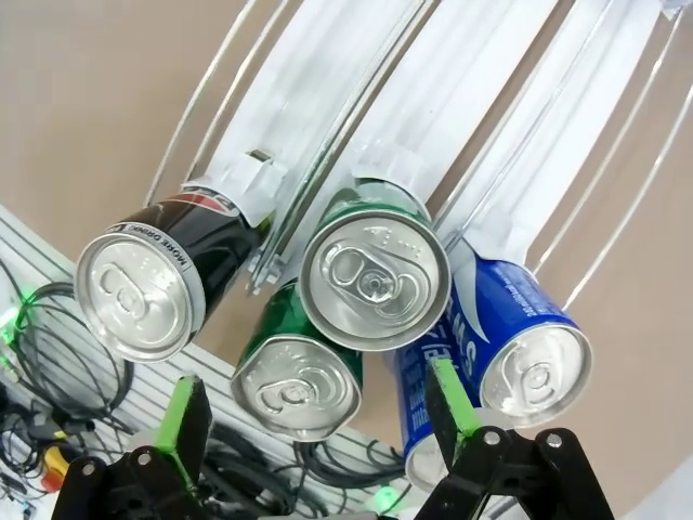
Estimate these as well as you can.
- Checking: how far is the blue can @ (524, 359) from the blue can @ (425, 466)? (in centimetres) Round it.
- 7 centimeters
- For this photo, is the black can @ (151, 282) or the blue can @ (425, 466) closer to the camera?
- The black can
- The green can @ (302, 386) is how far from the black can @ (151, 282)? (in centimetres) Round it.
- 7 centimeters
